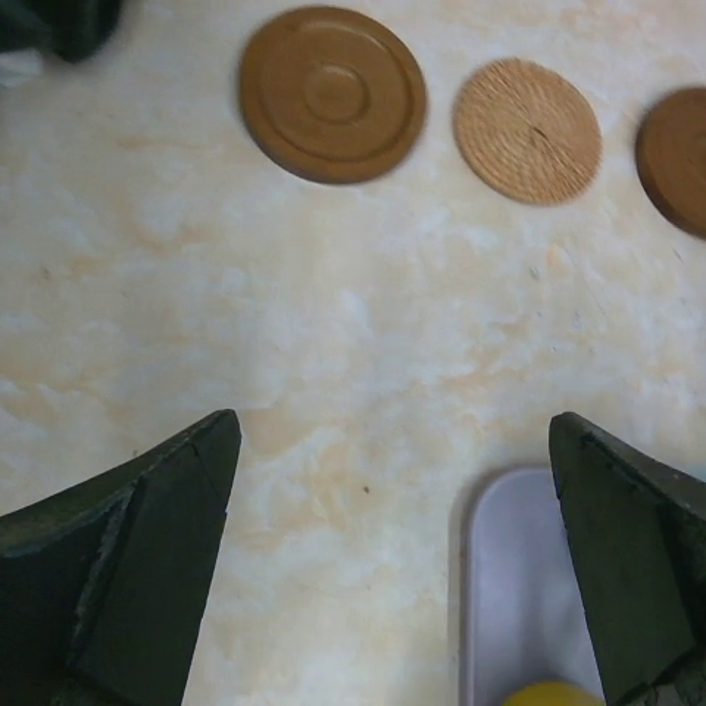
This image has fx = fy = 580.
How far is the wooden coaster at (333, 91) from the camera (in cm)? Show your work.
Actual size ≈ 10.7 cm
Edge pixels: (240, 95), (425, 95)
Size in the image = 425 - 240 = 185 px
Depth = focal length * actual size / size in the image = 580 * 10.7 / 185 = 33.5 cm
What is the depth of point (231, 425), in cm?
14.7
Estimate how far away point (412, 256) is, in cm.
32.8
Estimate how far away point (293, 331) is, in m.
0.304
